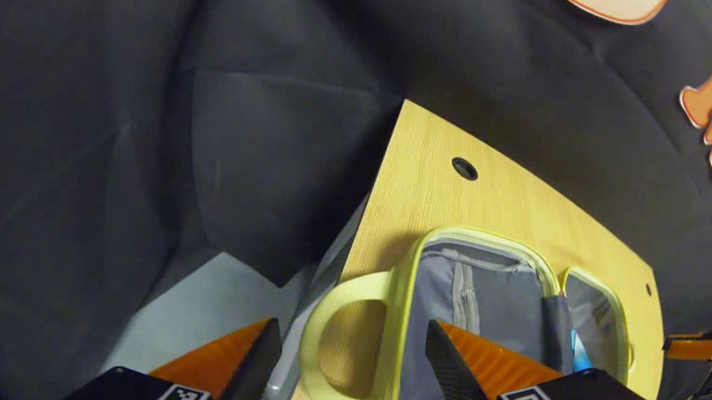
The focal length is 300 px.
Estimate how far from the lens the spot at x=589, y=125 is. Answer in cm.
I'd say 41.9 centimeters.
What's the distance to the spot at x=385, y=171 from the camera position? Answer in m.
0.408 meters.
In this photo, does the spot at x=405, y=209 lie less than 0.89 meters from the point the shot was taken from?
Yep.
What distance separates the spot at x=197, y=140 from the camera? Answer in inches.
Its depth is about 20.4 inches.
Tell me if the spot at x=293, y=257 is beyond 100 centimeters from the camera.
Nope.
